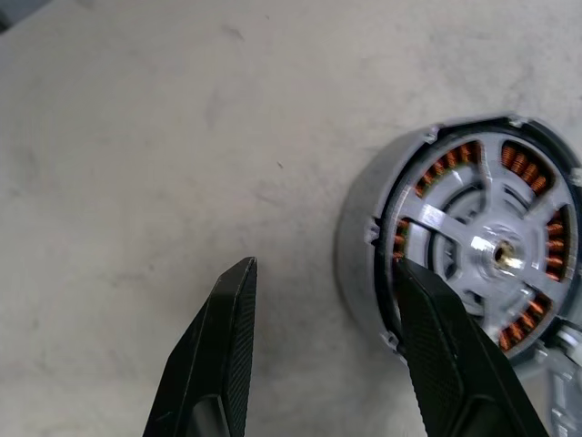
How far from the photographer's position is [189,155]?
0.370ft

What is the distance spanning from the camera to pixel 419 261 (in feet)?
0.360

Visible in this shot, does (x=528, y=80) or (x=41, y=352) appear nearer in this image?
(x=41, y=352)

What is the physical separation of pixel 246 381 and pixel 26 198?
8.1cm

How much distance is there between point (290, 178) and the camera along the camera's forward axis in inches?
4.79

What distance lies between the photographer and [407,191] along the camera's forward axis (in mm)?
108

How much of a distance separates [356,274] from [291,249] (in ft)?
0.076

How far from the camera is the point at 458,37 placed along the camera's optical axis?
0.455ft

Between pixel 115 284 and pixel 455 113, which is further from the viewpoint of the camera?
pixel 455 113

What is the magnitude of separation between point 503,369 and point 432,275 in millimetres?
27

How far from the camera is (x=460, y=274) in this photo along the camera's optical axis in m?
0.112

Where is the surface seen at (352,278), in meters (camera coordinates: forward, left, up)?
(0.117, -0.022, -0.020)

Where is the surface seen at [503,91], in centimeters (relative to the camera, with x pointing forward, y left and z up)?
(14.4, -8.9, 5.1)

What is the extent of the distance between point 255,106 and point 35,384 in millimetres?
107

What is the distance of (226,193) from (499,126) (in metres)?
0.091

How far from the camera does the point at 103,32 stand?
0.343 feet

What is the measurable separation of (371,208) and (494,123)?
0.051 m

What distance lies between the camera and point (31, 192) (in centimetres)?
10.2

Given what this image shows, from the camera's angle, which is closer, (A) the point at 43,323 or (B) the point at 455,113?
(A) the point at 43,323

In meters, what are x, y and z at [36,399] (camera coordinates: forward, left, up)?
(0.103, 0.073, -0.053)

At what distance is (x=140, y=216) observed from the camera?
0.109 m
